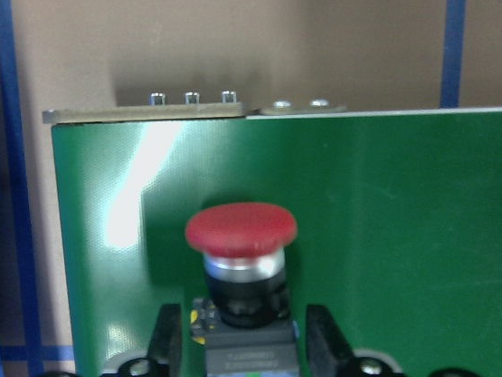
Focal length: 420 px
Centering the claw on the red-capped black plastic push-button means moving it four millimetres left and forty-three millimetres up.
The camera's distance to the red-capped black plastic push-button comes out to one hundred thirty-five millimetres.
